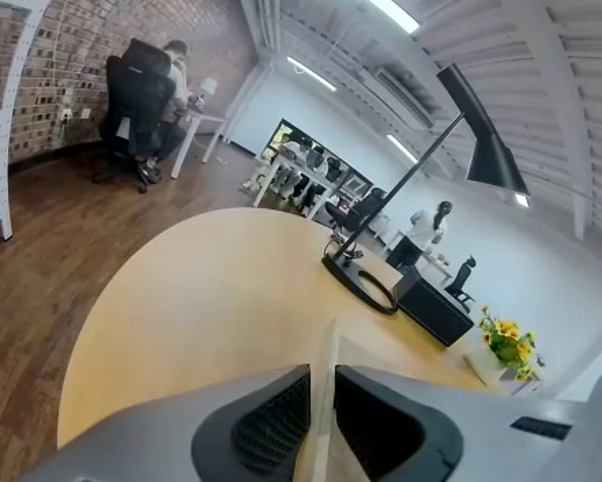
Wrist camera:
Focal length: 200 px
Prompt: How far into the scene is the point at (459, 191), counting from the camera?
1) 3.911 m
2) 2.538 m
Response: 1

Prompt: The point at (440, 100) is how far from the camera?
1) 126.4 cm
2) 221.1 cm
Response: 2

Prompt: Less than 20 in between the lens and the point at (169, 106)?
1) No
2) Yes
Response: 1

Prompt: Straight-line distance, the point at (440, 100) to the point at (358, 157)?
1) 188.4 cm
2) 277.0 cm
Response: 2

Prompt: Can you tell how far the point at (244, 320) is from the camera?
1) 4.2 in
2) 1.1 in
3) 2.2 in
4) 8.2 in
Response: 4

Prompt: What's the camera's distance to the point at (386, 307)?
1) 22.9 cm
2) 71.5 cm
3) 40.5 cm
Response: 3

